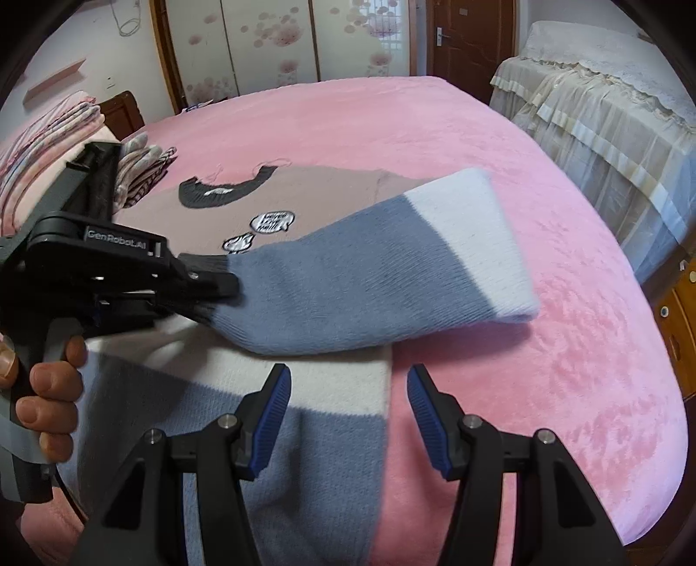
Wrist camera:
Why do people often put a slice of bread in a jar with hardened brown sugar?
The sugar takes up moisture from the bread and becomes soft again.

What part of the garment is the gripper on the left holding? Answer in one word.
Sleeve

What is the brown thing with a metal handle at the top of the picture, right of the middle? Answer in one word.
Door

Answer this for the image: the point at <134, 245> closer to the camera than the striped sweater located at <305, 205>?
Yes

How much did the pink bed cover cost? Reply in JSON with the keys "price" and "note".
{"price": null, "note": "The photo doesn't show what the bed cover cost, so I can't tell."}

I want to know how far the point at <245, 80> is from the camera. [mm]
1507

